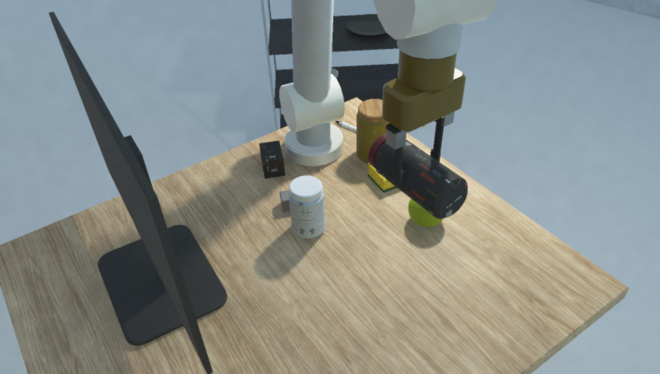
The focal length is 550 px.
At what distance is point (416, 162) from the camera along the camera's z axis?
75.2 centimetres

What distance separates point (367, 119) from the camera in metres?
1.101

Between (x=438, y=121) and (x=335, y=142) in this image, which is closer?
(x=438, y=121)

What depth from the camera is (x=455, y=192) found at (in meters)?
0.724

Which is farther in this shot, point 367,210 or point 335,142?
point 335,142

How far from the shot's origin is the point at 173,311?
2.917ft

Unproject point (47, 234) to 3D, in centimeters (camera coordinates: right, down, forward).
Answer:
(-53.4, 9.1, 104.3)

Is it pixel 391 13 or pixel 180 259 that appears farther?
pixel 180 259

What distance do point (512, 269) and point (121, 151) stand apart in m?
0.667

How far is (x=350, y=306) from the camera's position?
89.8 centimetres

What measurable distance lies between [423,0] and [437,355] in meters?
0.520

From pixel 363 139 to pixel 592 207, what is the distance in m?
1.674

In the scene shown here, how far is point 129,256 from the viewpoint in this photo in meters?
0.981

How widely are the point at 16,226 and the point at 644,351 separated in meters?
2.537

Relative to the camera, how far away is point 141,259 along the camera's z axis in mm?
976

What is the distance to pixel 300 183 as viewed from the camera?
0.969 meters

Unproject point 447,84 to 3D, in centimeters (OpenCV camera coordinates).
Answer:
(14.2, -12.3, 66.2)
